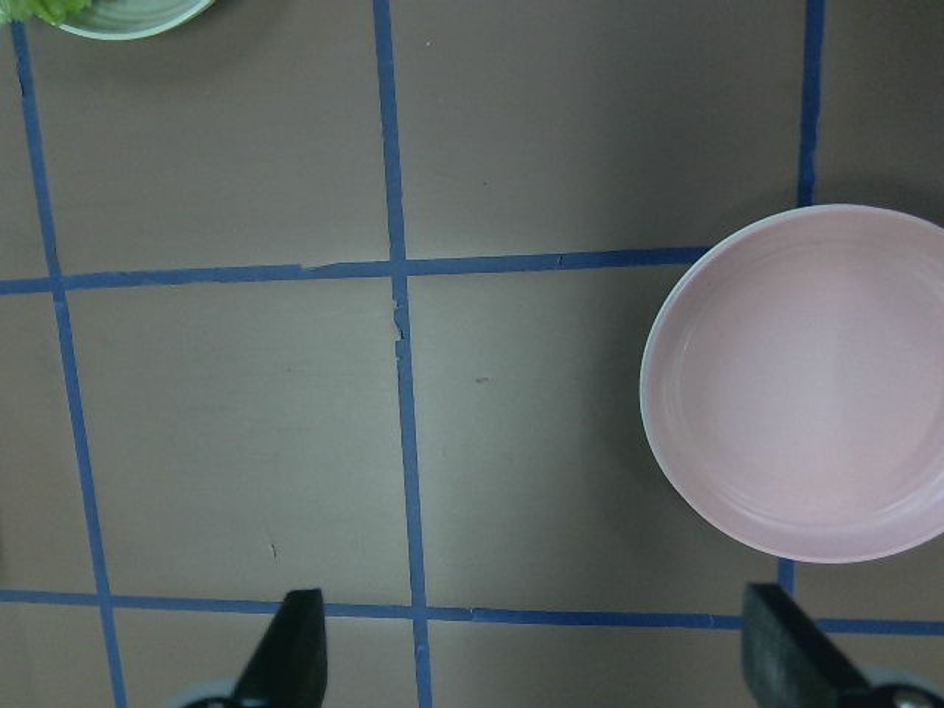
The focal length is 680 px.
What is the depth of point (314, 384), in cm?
45.6
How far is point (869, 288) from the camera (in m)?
0.392
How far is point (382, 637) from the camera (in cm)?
48.7
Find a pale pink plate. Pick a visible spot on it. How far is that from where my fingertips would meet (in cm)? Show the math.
Where the fingertips would meet: at (528, 601), depth ≈ 16.0 cm
Pale pink plate: at (791, 384), depth ≈ 41.0 cm
Forward = object depth - fingertip depth = 41.0 - 16.0 = 25.0 cm
Right of the fingertips ≈ 17.6 cm
Down from the fingertips ≈ -4.0 cm
Total distance = sqrt(forward^2 + right^2 + down^2) = sqrt(25.0^2 + 17.6^2 + (-4.0)^2) = 30.8 cm
